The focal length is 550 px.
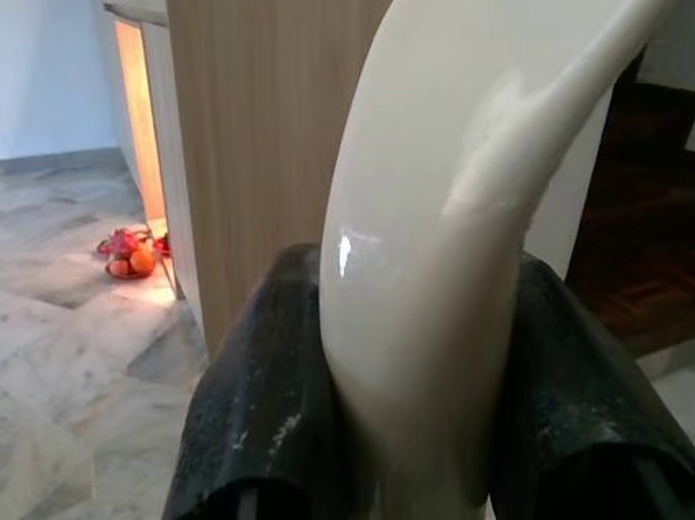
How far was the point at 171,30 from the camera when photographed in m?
0.97

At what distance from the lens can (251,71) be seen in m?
1.05

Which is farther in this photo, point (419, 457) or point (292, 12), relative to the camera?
point (292, 12)

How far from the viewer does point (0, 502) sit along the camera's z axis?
3.228ft

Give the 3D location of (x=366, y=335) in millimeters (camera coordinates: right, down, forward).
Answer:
(2, 8, 60)

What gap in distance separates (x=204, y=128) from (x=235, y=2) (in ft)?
0.77

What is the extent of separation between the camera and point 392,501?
0.209 ft

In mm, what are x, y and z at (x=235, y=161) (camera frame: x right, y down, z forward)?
(-226, -199, 1114)

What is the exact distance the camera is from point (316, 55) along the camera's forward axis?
42.60 inches

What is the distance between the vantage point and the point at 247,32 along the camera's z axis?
1.02 m

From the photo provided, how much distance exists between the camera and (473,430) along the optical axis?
2.42 inches

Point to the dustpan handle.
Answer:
(454,239)

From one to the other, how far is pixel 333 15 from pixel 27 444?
1060 millimetres

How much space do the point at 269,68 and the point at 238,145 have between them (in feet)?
0.52

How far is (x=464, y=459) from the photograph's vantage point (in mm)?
62

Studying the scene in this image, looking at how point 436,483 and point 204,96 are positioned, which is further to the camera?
point 204,96

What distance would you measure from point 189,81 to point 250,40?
0.14m
